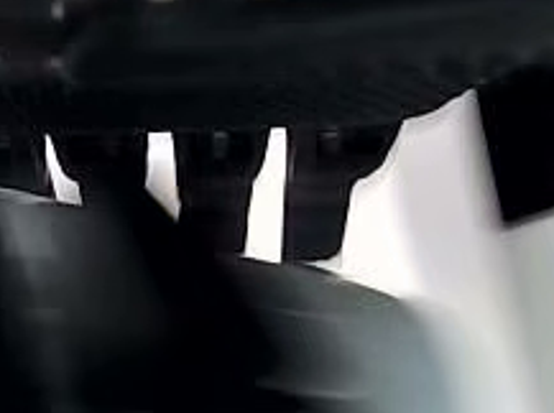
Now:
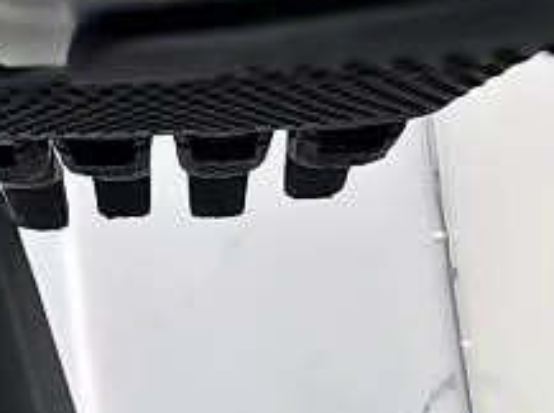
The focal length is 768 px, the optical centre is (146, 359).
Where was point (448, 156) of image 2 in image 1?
hidden
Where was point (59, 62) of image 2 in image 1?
on the gripper
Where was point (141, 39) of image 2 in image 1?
on the gripper
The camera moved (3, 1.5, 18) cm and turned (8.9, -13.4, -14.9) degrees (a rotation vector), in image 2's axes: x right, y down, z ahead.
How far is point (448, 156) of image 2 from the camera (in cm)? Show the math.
In image 1: hidden, so can't triangulate
Estimated depth ≈ 63.6 cm
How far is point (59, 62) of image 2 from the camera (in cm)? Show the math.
In image 1: it moves with the camera, so can't triangulate
Estimated depth ≈ 6.5 cm
